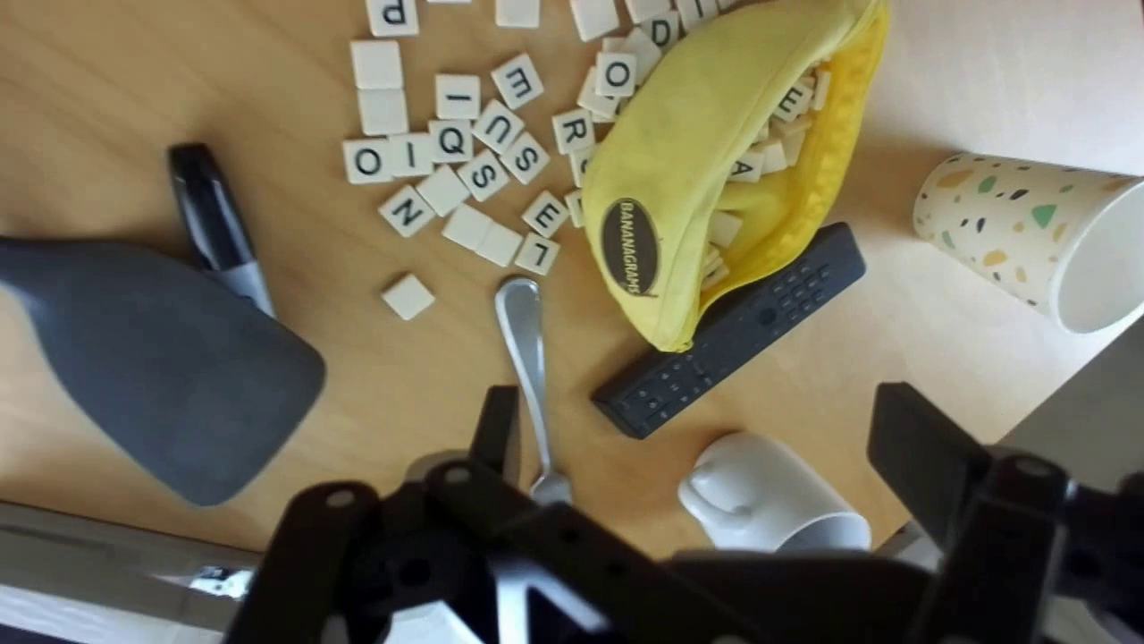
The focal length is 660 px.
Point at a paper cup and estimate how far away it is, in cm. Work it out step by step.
Pixel: (1002, 232)
Opposite edges: (1022, 302), (1041, 162)
Size in pixels = √((1041 - 1022)² + (302 - 162)²) = 141 px
Actual size ≈ 7.8 cm
Depth = focal length · actual size / size in pixels = 660 · 7.8 / 141 = 36.5 cm
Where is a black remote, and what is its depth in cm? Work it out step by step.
Pixel: (727, 331)
Opposite edges: (610, 420), (854, 239)
Size in pixels = √((854 - 610)² + (420 - 239)²) = 304 px
Actual size ≈ 17.4 cm
Depth = focal length · actual size / size in pixels = 660 · 17.4 / 304 = 37.8 cm
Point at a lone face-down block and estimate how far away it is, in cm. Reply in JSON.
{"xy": [408, 296], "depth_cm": 32.4}
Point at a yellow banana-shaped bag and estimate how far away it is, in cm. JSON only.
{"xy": [665, 169], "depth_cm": 30.7}
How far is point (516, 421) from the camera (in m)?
0.140
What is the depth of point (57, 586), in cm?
29.7
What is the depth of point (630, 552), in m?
0.088
